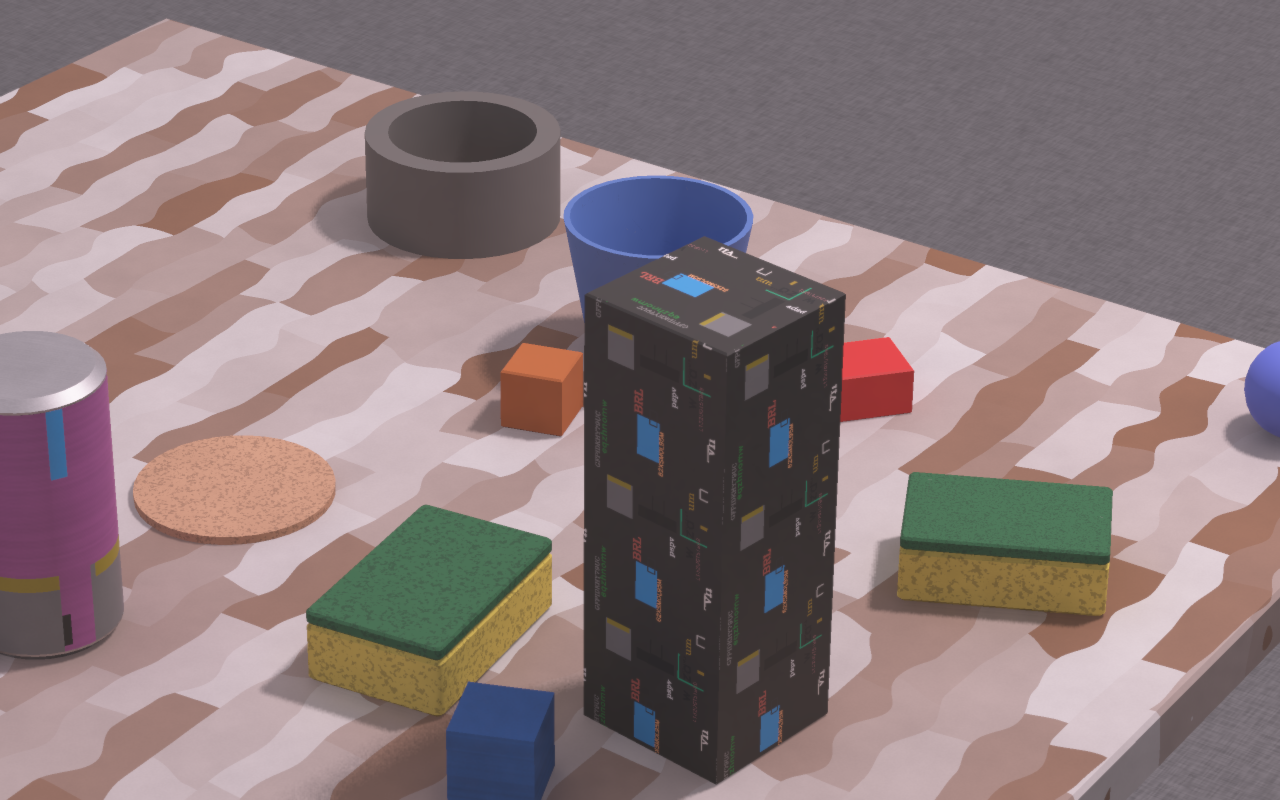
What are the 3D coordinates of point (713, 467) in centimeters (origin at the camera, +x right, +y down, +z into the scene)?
(2.7, 2.5, 128.6)

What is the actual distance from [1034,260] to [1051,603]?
200.3cm

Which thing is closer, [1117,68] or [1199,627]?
[1199,627]

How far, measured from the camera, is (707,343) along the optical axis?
126.6cm

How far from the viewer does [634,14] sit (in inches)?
156.69

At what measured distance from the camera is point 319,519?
5.003ft

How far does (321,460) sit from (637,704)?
0.851 ft

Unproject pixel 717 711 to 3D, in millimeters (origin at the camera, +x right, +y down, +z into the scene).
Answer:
(30, 120, 1334)

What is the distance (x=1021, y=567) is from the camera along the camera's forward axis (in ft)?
4.768

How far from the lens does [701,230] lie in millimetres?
1661

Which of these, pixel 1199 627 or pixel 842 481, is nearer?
pixel 1199 627

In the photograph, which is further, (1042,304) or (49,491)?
(1042,304)

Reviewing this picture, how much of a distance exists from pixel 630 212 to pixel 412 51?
2.251 meters

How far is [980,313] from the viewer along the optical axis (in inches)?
67.05

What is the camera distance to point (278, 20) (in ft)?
12.972

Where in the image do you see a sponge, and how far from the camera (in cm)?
[1005,544], 145.1 cm

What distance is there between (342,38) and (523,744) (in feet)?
8.739

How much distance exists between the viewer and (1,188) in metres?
1.816
